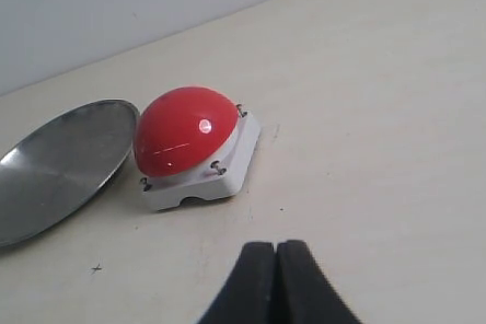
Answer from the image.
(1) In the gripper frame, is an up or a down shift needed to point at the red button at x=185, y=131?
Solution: For pointing at the red button at x=185, y=131, the required vertical shift in the gripper's own frame is down.
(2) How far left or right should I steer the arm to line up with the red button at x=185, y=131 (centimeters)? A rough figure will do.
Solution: Compared with the fingertips, the red button at x=185, y=131 sits off to the side by 6 cm to the left.
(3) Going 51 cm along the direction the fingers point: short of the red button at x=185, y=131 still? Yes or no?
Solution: No.
